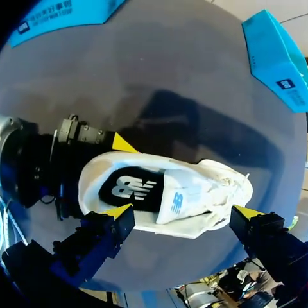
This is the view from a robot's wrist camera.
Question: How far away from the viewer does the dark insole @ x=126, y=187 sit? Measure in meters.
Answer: 0.172 m, roughly.

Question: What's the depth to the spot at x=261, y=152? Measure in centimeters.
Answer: Estimated at 28.3 cm.

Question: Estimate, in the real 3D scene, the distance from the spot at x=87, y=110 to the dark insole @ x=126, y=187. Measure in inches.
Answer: Roughly 5.3 in in a straight line.

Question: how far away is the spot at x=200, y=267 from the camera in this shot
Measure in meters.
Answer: Around 0.259 m.

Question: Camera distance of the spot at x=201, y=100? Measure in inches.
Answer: Depth: 9.2 in.

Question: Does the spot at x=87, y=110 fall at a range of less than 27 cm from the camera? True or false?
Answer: true

